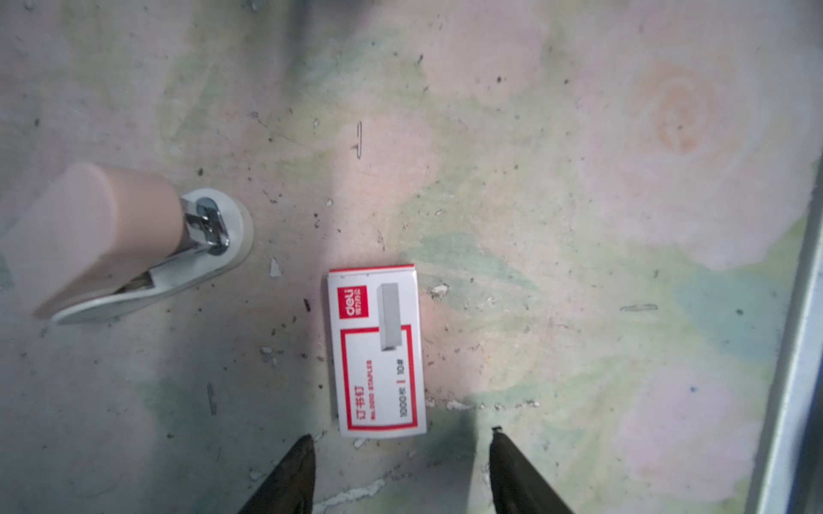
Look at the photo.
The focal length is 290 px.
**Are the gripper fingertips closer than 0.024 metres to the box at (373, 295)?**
nope

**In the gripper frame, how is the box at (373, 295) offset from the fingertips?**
0.009 metres to the left; 0.038 metres up; 0.026 metres forward

